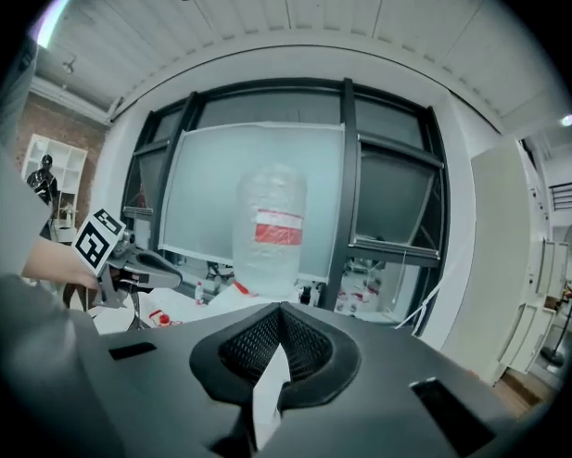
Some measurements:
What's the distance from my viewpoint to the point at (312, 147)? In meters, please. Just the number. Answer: 0.975
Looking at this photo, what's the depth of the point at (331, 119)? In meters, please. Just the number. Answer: 1.037
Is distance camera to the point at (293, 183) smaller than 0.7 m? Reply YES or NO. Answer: YES
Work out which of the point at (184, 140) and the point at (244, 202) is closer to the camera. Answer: point at (244, 202)
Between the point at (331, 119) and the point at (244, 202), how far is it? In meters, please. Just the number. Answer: 1.196
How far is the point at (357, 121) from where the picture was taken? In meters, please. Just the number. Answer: 0.975
